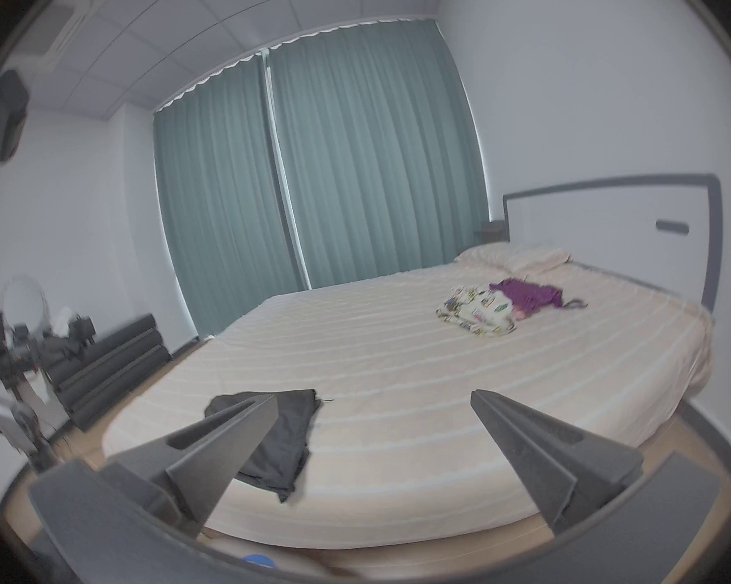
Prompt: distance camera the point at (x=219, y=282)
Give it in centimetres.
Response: 199.1

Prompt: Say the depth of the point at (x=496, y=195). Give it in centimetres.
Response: 158.3

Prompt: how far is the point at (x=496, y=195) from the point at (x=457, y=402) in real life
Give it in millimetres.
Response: 1853

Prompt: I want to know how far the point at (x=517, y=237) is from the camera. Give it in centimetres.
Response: 136.8

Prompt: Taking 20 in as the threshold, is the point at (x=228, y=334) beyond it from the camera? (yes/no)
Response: yes

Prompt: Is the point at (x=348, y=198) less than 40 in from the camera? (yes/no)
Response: no

